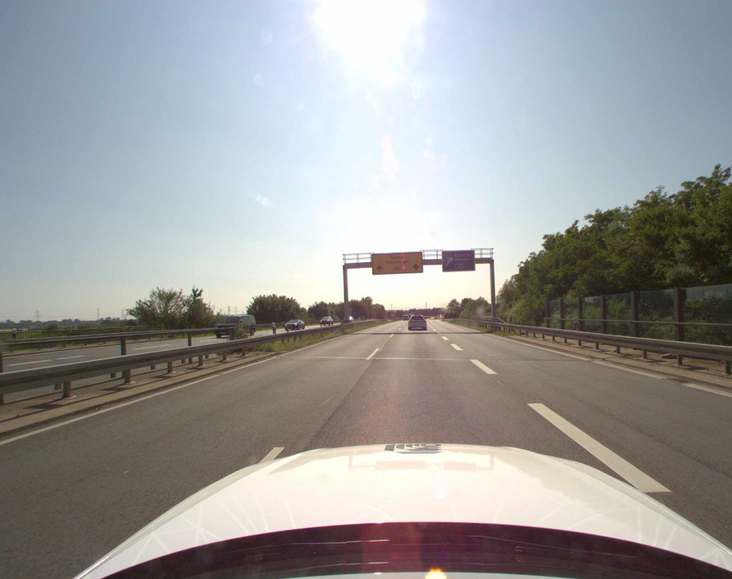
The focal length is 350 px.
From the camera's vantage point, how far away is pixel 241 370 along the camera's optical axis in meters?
10.3

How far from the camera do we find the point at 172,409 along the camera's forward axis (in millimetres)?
6193

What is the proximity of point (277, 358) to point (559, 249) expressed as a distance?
36663 mm

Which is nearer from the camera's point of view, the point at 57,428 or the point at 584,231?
the point at 57,428

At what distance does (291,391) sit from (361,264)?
97.1 feet

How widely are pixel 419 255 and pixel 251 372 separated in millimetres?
27546

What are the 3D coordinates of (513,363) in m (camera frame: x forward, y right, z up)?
(9.80, 4.44, -2.20)

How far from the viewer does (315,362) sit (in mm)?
11514

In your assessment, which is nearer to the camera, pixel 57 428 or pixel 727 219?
pixel 57 428

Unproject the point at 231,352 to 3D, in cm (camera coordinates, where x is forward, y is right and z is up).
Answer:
(1396, -509, -242)

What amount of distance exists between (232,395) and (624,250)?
26.3 m

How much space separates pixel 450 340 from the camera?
62.6ft

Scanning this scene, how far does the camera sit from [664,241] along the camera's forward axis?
20082 millimetres

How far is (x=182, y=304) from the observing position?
40.5m

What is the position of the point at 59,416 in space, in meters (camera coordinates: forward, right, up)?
(5.78, -4.62, -1.94)

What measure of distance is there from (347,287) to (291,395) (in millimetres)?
29858

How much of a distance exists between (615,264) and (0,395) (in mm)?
29967

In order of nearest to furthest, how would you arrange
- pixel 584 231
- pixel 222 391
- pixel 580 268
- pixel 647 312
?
pixel 222 391 → pixel 647 312 → pixel 580 268 → pixel 584 231

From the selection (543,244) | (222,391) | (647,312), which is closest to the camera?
(222,391)

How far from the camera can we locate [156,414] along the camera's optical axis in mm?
5860

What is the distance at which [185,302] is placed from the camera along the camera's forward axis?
133 ft

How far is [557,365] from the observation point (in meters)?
9.16

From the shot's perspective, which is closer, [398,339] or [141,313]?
[398,339]
